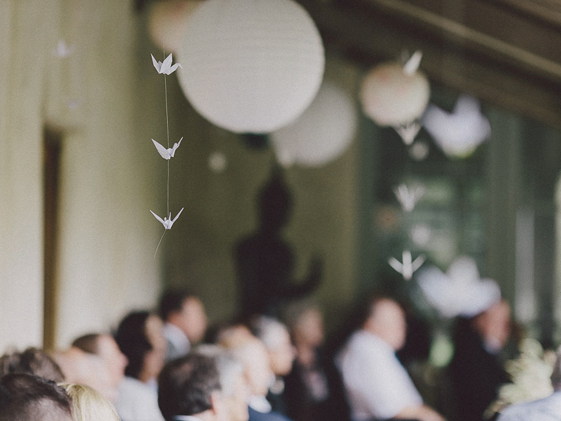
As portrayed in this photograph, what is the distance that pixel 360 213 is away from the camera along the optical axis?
13.3 meters

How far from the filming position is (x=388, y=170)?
13.6 metres

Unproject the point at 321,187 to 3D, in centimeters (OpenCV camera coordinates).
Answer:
(40, -23, 1323)

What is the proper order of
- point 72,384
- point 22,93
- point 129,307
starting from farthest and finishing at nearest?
1. point 129,307
2. point 22,93
3. point 72,384

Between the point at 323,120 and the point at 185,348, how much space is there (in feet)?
18.5

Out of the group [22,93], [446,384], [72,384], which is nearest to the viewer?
[72,384]

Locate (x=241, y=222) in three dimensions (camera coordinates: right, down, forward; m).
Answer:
(-0.38, 0.12, 13.23)

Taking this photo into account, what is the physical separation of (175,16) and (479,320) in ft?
9.12

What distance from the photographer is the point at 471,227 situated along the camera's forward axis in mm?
13536

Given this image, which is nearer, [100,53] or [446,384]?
[100,53]

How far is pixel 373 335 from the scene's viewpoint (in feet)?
23.9

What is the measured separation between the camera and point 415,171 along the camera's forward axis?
13542 millimetres

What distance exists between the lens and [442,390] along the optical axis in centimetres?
1150

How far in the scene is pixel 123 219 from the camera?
932 centimetres

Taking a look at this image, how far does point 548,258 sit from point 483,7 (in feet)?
19.7

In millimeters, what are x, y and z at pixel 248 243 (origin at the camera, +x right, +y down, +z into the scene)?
(-303, 313, 12831)

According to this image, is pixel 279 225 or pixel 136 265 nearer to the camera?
pixel 136 265

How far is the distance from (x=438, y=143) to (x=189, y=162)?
2.44 m

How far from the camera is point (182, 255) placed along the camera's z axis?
42.6 feet

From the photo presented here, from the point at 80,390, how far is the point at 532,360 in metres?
3.13

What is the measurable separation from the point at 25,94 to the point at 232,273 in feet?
25.5

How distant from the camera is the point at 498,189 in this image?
13417mm

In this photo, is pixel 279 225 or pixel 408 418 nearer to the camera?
pixel 408 418
